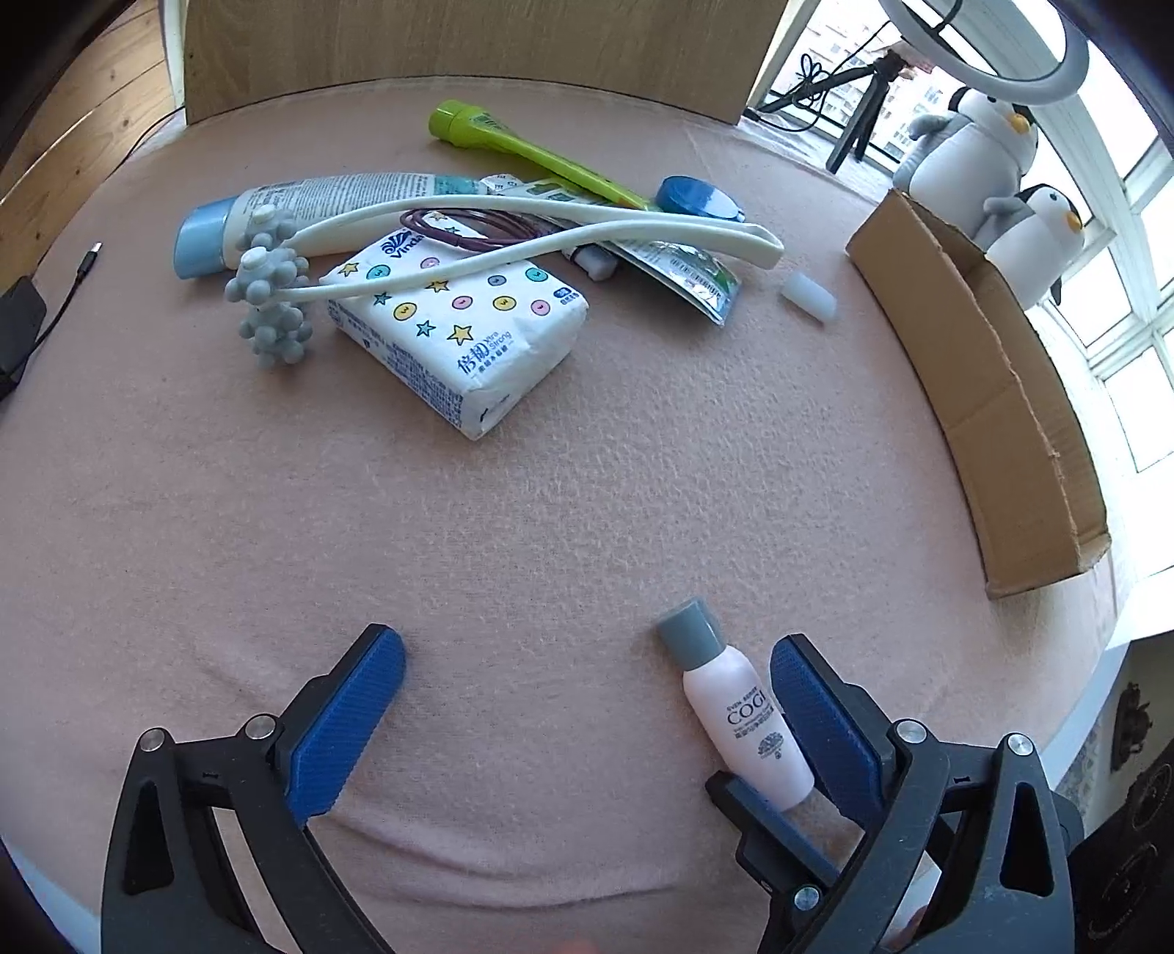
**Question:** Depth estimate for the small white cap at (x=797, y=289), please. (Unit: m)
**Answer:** 0.194

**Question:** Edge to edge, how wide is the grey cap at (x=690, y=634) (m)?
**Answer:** 0.015

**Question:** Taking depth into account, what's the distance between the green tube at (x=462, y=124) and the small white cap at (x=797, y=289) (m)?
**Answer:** 0.196

